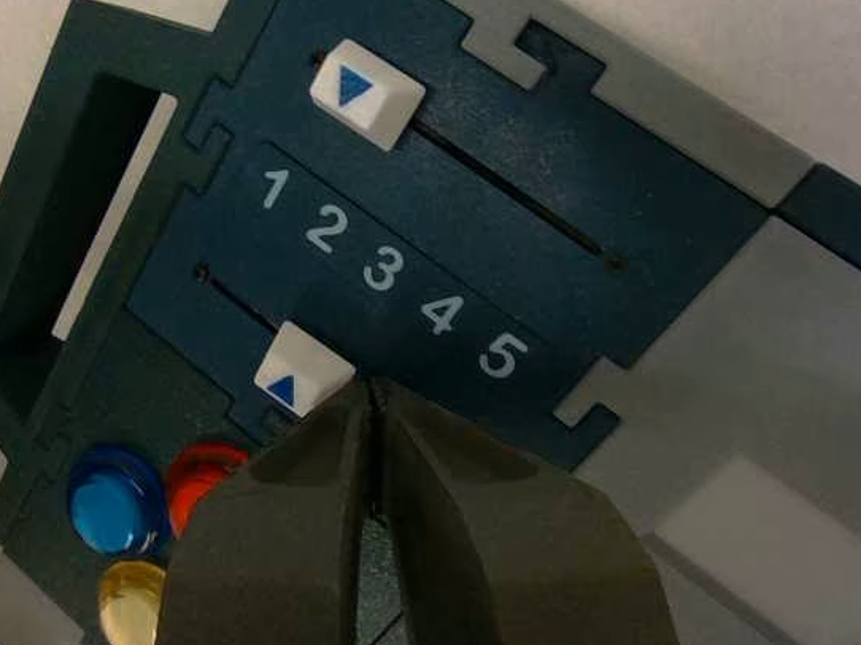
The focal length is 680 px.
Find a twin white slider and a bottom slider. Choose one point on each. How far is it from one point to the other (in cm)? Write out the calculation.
Twin white slider: at (367, 94), depth: about 12.2 cm
Bottom slider: at (304, 369), depth: about 14.6 cm
Offset in the image plane: about 5.4 cm
Depth offset = 14.6 - 12.2 = 2.4 cm
Distance = sqrt(offset in the image plane^2 + depth offset^2) = sqrt(5.4^2 + 2.4^2) = 5.9 cm
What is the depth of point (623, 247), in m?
0.126
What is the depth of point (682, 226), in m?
0.122
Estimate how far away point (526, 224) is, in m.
0.131
